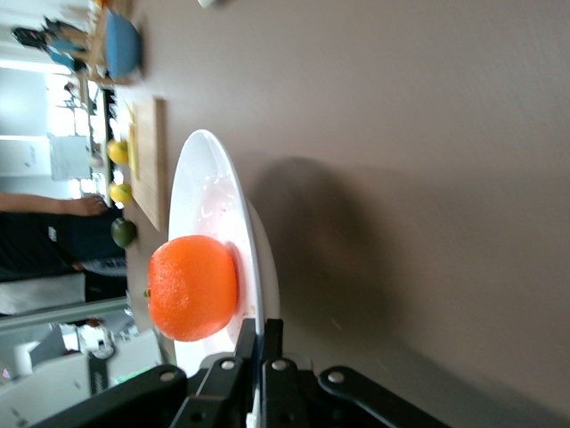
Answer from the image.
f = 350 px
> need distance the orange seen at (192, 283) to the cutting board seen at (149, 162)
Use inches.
Roughly 21in.
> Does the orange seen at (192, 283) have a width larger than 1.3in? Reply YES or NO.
YES.
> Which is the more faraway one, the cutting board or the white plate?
The cutting board.
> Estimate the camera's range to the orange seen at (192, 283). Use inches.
Roughly 8in.
